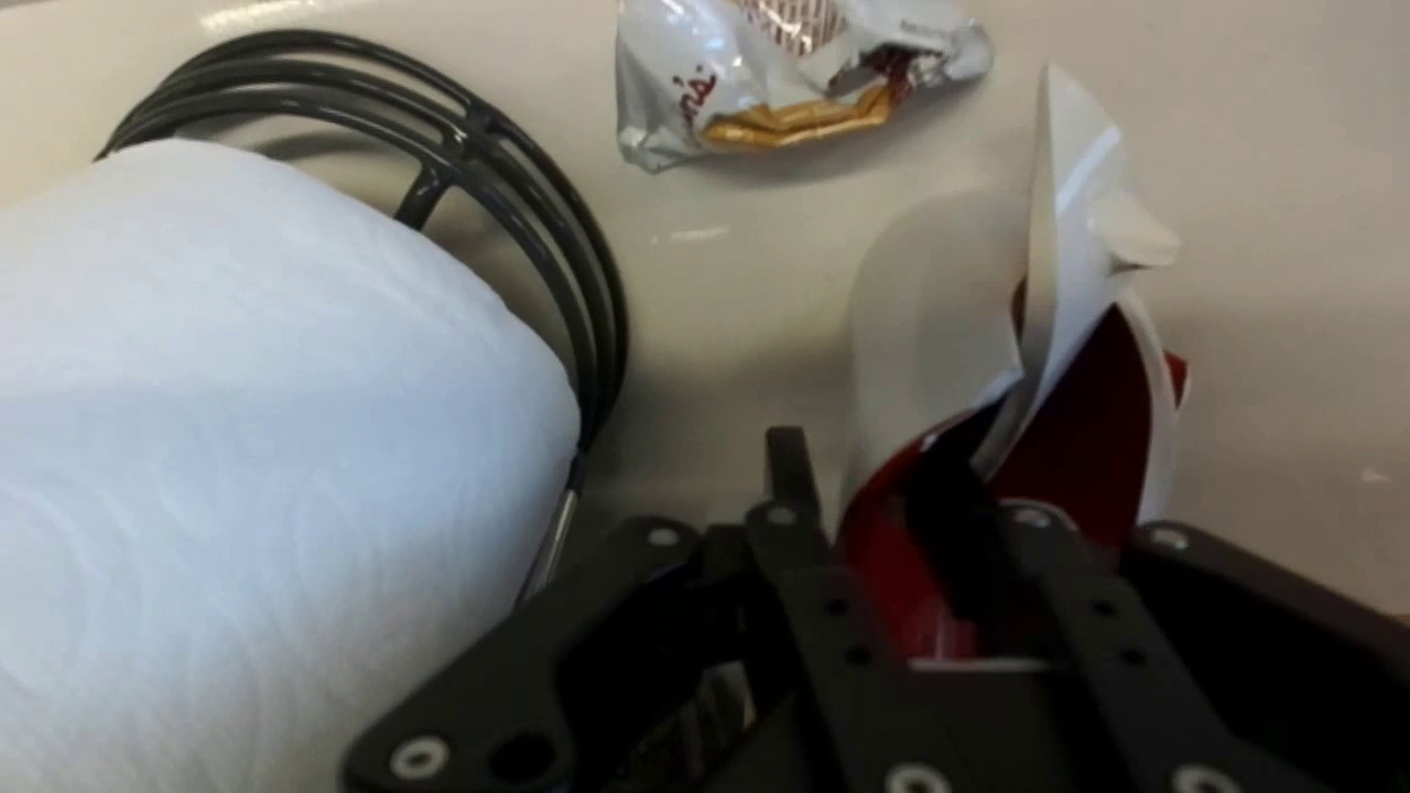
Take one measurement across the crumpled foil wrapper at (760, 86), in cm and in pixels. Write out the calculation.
True span ~ 7.9 cm
Endpoints: (616, 86), (941, 86)
Span in pixels = 941 - 616 = 325 px
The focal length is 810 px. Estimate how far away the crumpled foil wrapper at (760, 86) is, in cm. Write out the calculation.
Depth = focal length * true span / span in pixels = 810 * 7.9 / 325 = 19.7 cm
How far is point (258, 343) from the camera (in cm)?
14.7
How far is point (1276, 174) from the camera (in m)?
0.22
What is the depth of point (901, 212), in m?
0.23
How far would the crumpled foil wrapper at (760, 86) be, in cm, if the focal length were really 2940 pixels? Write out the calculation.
Depth = focal length * true span / span in pixels = 2940 * 7.9 / 325 = 71.5 cm
